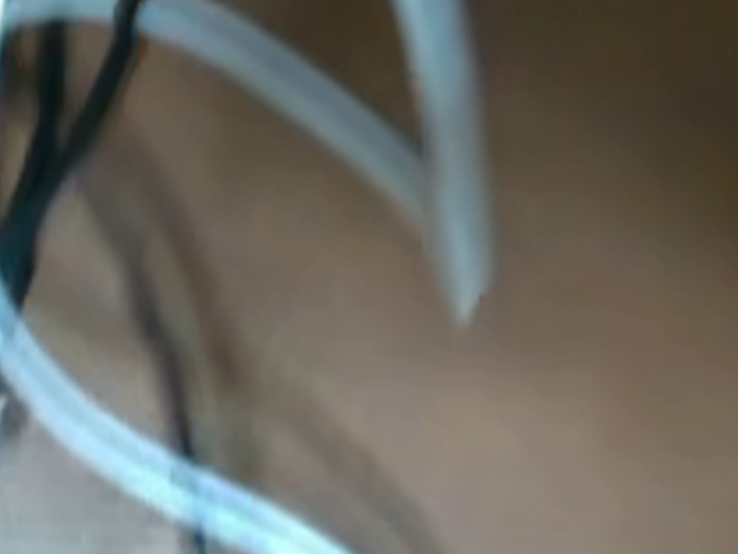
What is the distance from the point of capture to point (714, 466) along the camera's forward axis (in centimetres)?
23.5

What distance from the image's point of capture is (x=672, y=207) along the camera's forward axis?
23.8 centimetres

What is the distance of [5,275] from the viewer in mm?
226

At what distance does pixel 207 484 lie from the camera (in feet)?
0.746

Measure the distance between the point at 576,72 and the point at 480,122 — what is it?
0.021m

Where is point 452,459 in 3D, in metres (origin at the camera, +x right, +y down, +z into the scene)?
(0.015, 0.036, 0.231)

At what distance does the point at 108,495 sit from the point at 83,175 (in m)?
0.064

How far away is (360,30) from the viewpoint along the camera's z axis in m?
0.235

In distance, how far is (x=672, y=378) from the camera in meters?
0.236

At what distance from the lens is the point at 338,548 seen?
228mm

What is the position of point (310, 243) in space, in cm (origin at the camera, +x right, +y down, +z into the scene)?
(-1.2, -0.7, 23.2)

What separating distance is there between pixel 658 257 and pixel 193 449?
9.9 cm

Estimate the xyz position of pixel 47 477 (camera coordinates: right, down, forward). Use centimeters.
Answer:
(-6.4, 4.0, 22.5)

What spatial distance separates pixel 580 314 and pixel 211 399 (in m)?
0.074

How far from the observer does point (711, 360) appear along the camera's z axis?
0.775 ft

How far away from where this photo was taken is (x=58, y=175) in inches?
8.99

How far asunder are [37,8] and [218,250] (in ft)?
0.206
